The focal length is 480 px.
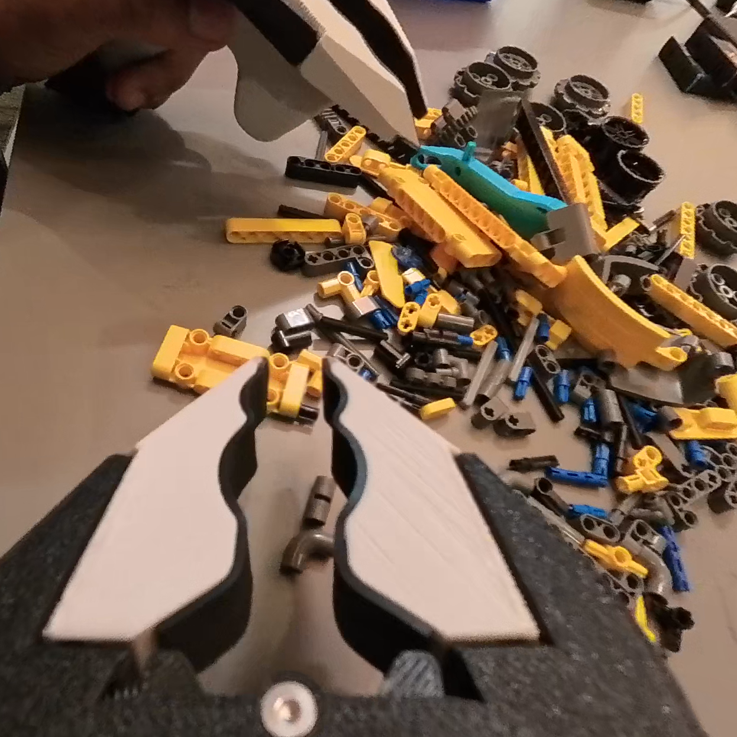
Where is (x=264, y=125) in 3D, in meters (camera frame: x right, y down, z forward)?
(-0.048, -0.106, 0.215)

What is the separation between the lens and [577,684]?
6.0cm

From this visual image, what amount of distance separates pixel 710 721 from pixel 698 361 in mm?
139

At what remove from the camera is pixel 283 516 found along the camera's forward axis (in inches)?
6.26

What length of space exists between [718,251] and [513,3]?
0.282m

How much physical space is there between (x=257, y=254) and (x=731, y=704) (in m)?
0.248

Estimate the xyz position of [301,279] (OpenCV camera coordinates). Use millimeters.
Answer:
(-33, -40, 220)

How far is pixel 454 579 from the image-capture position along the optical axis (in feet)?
0.234

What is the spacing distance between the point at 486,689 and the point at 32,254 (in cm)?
21.6

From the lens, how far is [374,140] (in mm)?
292

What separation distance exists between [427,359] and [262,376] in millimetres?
100

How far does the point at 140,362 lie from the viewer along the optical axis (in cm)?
17.3

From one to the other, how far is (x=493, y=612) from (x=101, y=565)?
0.058 meters

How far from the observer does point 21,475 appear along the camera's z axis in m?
0.138

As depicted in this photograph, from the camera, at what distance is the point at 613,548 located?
0.187 m

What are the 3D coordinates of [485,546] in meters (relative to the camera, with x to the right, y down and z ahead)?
(0.018, 0.029, 0.078)

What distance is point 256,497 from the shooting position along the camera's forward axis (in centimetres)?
16.0

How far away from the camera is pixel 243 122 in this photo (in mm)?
215
